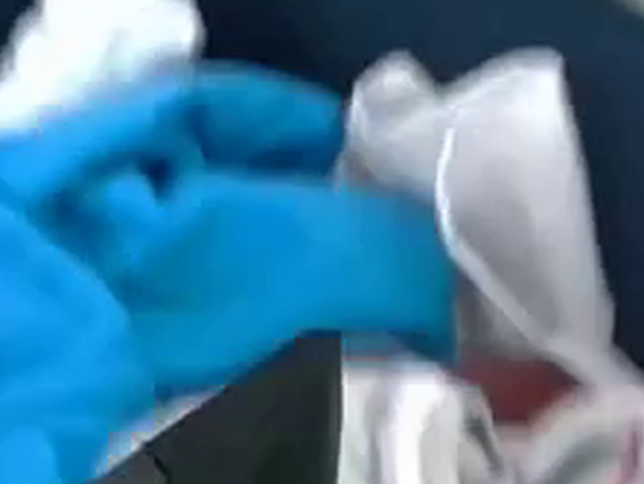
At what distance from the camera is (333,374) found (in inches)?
3.80

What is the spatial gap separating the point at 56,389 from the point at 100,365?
1.1 cm

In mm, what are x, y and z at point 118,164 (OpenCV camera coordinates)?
(-55, -21, 268)

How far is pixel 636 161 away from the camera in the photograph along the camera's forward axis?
0.812 ft

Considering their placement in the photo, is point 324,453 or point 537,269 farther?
point 537,269

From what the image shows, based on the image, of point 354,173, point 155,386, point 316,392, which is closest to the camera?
point 316,392

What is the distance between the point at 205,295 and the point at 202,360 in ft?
0.06

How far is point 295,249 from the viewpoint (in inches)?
10.19

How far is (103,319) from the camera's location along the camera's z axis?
23.8 cm

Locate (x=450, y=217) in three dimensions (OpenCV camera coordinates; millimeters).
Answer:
(36, -7, 258)

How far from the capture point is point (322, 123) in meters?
0.30

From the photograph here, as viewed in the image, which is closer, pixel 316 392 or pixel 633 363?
pixel 316 392

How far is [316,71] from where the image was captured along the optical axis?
34.1cm

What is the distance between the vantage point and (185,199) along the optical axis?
0.26 meters

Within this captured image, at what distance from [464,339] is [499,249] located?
0.03m

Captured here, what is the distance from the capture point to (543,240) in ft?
0.82

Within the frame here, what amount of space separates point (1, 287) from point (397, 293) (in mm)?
100

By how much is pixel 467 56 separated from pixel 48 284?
13.6cm

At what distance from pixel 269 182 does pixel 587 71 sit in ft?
0.31

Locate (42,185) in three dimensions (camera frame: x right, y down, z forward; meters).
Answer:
(-0.071, -0.015, 0.255)

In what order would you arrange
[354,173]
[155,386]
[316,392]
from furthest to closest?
[354,173]
[155,386]
[316,392]

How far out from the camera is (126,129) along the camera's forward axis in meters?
0.27

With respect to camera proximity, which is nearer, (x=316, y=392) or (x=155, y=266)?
(x=316, y=392)
